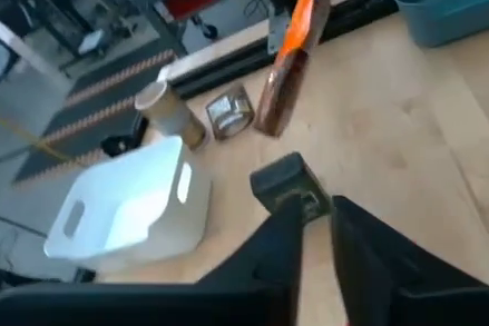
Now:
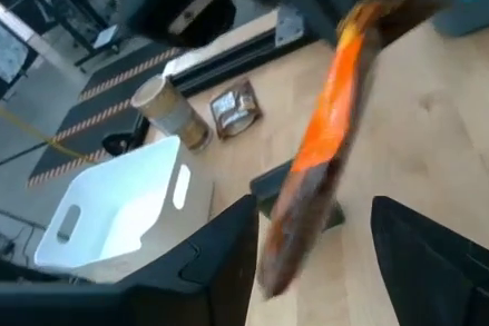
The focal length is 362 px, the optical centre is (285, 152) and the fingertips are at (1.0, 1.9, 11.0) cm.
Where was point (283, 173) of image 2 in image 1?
[284, 164]
